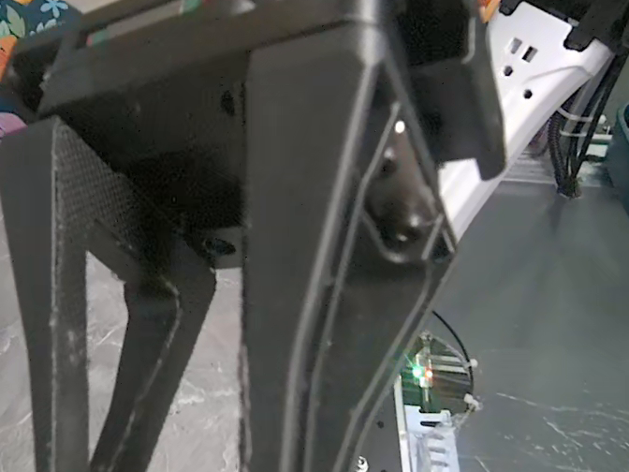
farther target (the spot at pixel (114, 20), the spot at pixel (582, 325)):
the spot at pixel (582, 325)
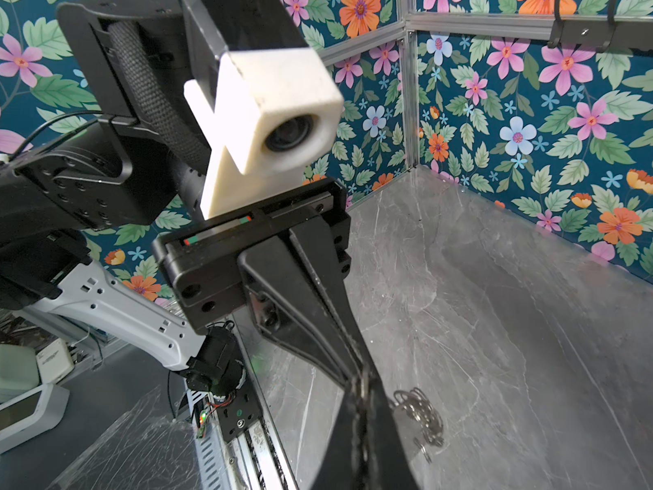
farther target (the spot at pixel (371, 428), the spot at pixel (300, 125)):
the spot at pixel (300, 125)
